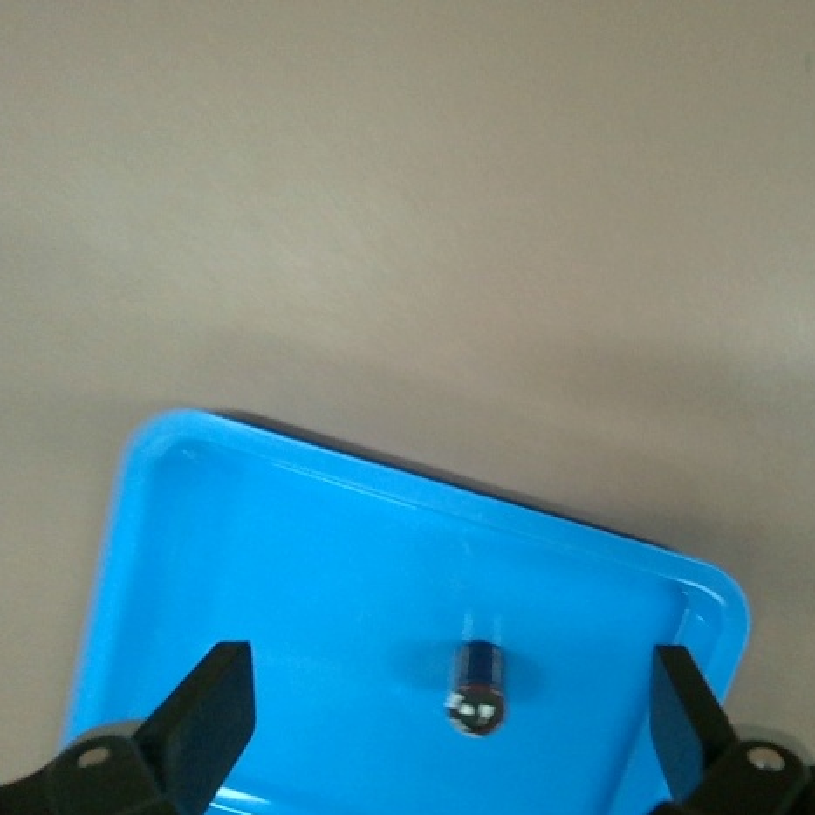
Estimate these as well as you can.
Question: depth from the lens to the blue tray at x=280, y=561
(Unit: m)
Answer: 0.376 meters.

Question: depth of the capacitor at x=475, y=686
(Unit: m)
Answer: 0.341 meters.

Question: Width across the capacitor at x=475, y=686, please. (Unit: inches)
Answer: 1.0 inches.

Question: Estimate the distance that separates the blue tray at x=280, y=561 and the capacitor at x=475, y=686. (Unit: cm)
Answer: 12.8 centimeters.

